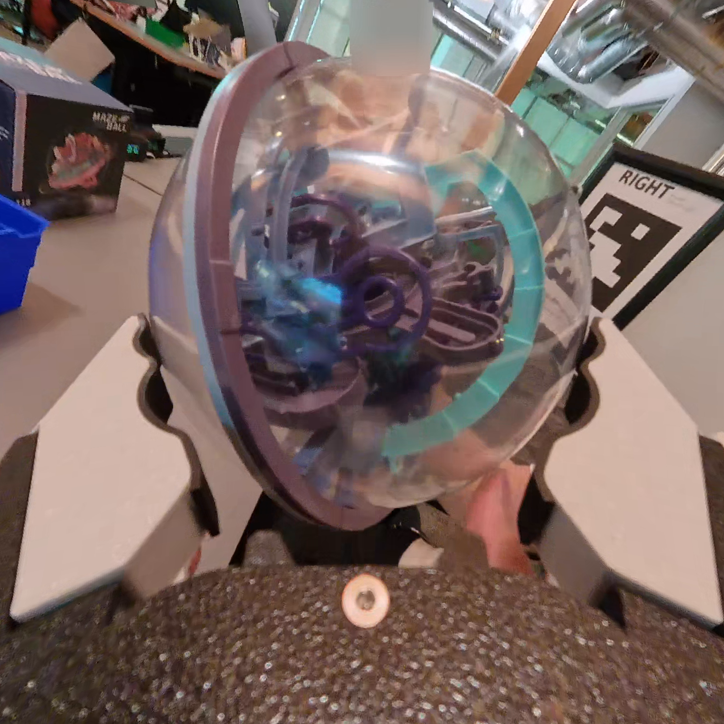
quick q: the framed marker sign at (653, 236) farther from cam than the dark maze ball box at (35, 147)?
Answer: Yep.
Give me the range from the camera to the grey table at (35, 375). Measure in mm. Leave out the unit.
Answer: 358
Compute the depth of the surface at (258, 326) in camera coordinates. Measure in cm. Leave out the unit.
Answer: 9.8
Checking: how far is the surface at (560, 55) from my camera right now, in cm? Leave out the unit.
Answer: 396.3
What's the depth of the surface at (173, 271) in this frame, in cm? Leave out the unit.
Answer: 9.8
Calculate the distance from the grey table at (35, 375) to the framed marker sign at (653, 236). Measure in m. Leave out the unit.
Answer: 0.772
